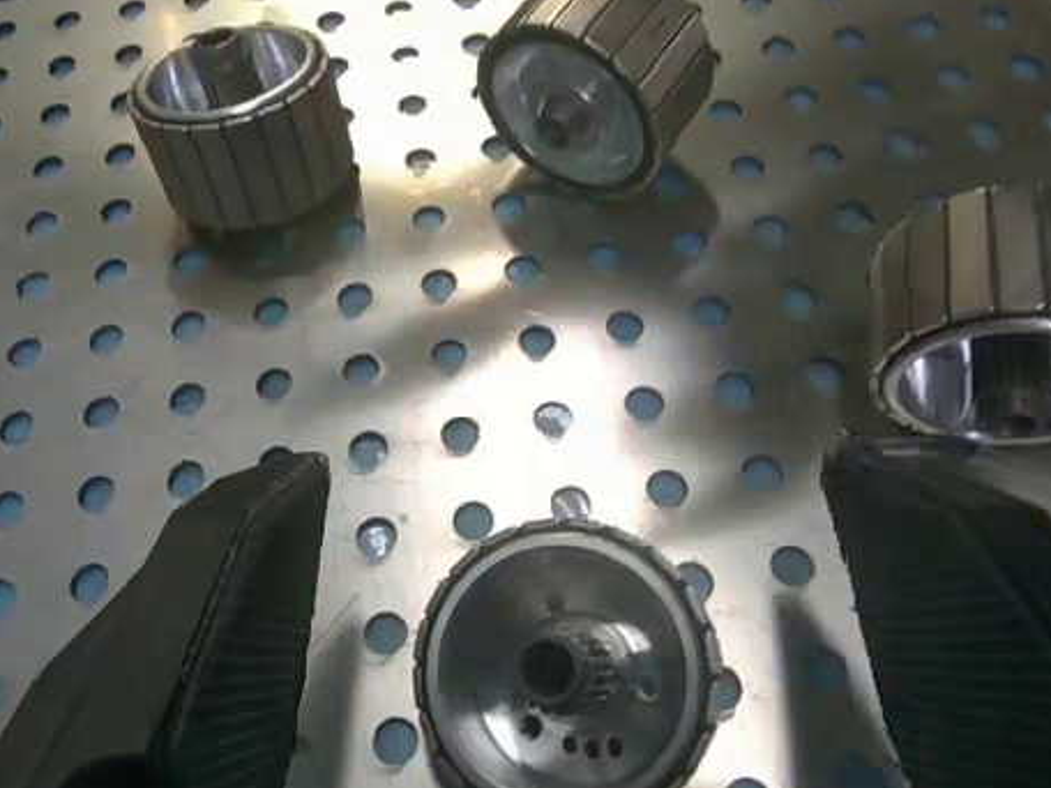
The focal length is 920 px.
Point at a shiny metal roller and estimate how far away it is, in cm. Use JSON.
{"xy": [1017, 319], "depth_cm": 11.1}
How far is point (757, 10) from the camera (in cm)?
18.9
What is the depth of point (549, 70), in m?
0.145
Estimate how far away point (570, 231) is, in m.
0.163
